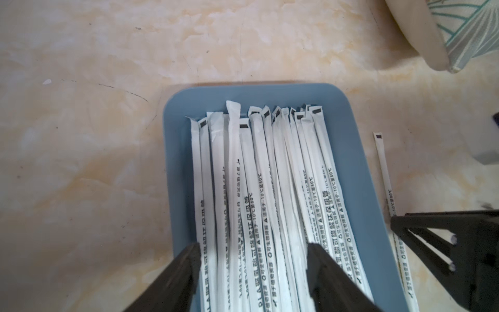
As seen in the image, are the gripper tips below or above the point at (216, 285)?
above

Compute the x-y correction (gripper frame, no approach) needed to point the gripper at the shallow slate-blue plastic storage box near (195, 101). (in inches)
2.1 in to the left and 2.2 in up

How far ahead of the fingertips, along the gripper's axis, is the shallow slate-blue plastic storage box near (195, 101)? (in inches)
4.1 in

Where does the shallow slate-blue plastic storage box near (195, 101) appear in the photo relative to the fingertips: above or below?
above

